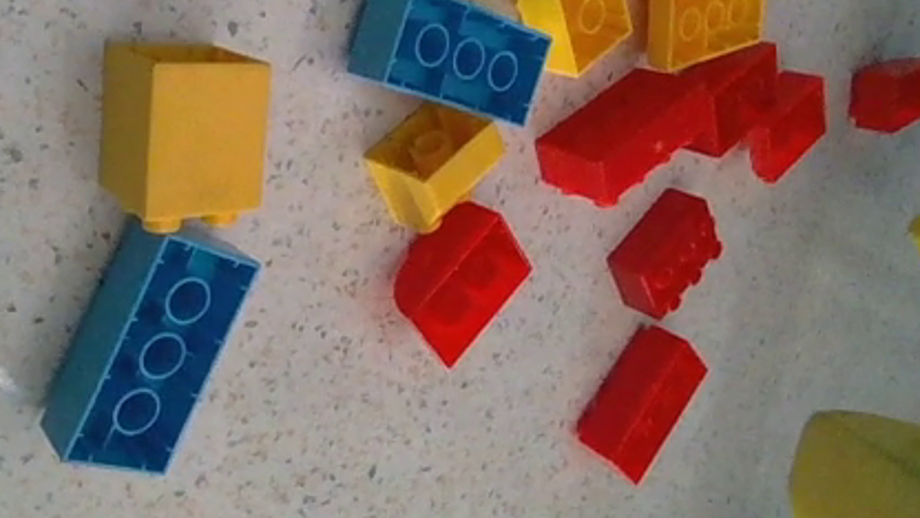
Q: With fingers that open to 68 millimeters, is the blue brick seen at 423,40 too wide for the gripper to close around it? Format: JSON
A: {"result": false}
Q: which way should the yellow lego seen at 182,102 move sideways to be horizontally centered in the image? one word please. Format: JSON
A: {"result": "right"}
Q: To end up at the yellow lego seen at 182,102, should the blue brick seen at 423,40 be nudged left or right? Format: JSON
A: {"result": "left"}
